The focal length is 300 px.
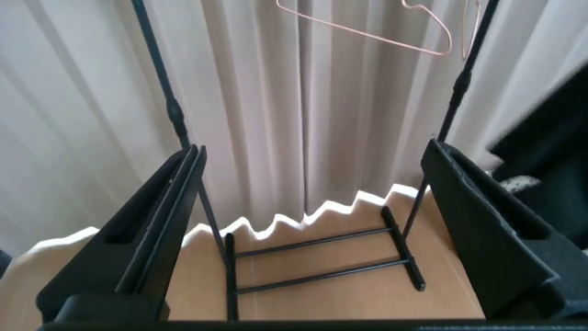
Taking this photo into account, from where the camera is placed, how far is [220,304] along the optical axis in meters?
1.22

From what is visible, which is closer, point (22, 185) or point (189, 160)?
point (189, 160)

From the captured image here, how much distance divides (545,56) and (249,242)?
1393 mm

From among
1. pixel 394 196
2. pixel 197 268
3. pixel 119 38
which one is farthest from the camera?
pixel 394 196

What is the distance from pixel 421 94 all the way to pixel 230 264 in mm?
1056

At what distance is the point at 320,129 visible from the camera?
3.754 feet

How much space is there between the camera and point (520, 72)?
1.10 m

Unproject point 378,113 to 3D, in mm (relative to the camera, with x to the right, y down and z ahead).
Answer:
(348, -200, 1188)

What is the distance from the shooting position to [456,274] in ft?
4.13

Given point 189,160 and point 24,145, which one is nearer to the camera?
point 189,160

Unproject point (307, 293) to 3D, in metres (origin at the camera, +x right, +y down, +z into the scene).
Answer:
(0.067, 0.537, 1.235)

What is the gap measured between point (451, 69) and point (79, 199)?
1.55m

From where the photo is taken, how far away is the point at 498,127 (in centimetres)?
128.9

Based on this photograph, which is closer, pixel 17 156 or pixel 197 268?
pixel 17 156

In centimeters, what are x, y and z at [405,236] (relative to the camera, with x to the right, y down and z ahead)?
(49.9, 31.7, 129.9)

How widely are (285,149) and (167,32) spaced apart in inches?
22.29

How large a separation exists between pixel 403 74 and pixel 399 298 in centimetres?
87.4

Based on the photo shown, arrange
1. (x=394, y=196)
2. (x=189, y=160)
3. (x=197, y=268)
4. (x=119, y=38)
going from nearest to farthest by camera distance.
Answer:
(x=189, y=160) < (x=119, y=38) < (x=197, y=268) < (x=394, y=196)

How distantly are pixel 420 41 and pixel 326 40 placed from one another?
305mm

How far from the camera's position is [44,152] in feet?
3.42

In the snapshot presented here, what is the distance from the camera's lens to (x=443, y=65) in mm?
1073

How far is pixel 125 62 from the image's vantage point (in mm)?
856

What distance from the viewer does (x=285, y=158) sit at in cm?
121.0
